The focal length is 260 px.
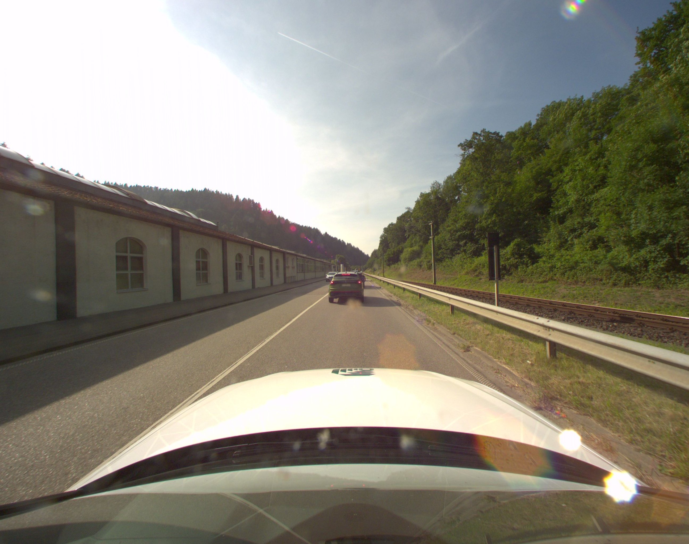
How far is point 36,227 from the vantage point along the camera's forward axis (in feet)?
24.7

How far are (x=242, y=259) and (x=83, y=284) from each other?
12543 millimetres

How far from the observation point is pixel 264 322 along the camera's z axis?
7.96 metres

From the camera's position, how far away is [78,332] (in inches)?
256

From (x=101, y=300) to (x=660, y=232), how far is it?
2565cm

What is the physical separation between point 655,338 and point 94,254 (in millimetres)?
16217

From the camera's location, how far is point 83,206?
346 inches

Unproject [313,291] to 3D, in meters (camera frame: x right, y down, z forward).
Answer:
(-2.88, 1.66, 20.65)

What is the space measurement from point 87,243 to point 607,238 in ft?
86.0

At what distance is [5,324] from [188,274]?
7.54 meters

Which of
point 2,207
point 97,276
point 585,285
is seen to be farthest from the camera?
point 585,285

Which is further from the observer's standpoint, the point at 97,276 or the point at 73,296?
the point at 97,276

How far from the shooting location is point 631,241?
605 inches

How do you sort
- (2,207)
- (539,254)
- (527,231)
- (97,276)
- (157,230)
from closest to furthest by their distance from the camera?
(2,207) < (97,276) < (157,230) < (539,254) < (527,231)

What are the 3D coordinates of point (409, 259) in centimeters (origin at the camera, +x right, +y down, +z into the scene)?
(1713, -310, 7335)

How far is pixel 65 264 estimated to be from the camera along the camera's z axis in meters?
8.12

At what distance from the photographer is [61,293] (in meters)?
8.01

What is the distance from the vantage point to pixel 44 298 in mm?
7670

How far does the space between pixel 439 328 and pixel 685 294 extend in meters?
14.2

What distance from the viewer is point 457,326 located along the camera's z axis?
635cm

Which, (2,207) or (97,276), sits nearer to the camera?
(2,207)

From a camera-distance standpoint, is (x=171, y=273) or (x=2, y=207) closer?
(x=2, y=207)

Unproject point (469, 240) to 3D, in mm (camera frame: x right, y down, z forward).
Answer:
(18414, -4537, 39696)
